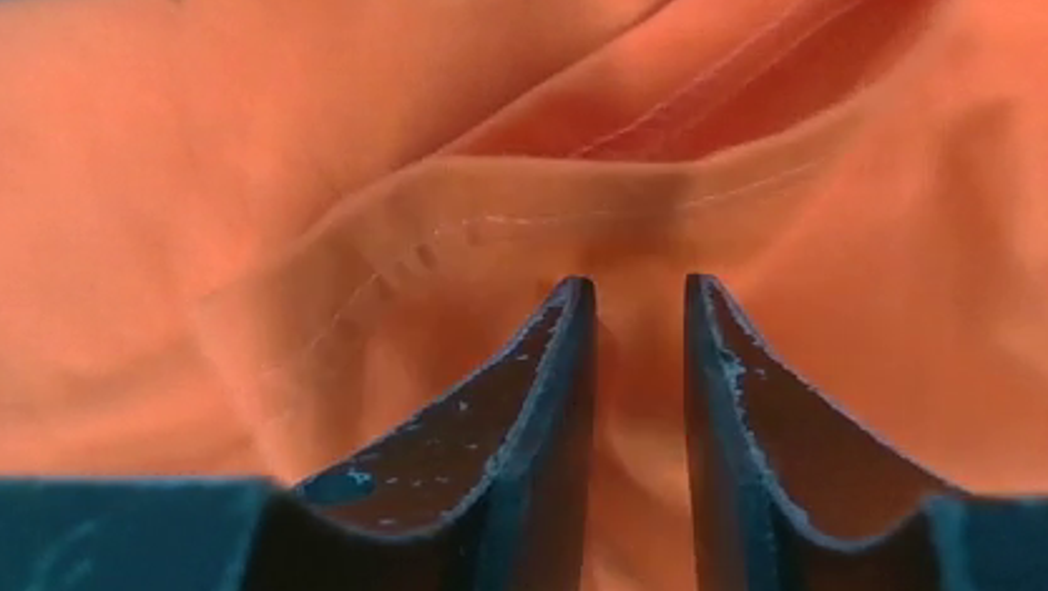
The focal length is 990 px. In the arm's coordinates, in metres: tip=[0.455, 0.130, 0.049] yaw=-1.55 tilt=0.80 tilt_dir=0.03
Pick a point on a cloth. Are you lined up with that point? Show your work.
Cloth: pixel (968, 1)
Spot straight below the gripper: (639, 285)
Error right in the picture ≈ 0.052 m
Error up in the picture ≈ 0.045 m
Picture right, in the arm's axes = (cos(yaw), sin(yaw)) = (cos(-1.55), sin(-1.55)) = (0.021, -1.000)
Picture up, in the arm's axes = (-sin(yaw), cos(yaw)) = (1.000, 0.021)
Move = error right * picture right + error up * picture up = 0.052 * (0.021, -1.000) + 0.045 * (1.000, 0.021) = (0.046, -0.051) m
Target = tip + move = (0.455, 0.130) + (0.046, -0.051) = (0.501, 0.079) m
Length of the move = sqrt(0.046^2 + (-0.051)^2) = 0.069 m
Lined up (within 0.02 m)? 0.069 >= 0.02, so no
